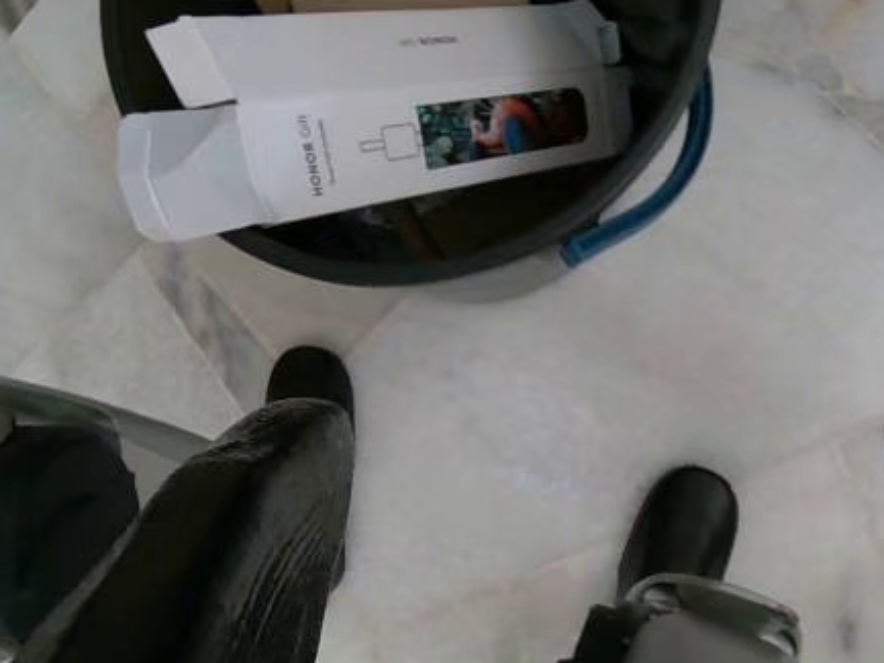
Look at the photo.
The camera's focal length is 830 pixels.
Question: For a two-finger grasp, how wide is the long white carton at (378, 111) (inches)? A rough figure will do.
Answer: 4

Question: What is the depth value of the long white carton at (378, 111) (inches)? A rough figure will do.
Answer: 17

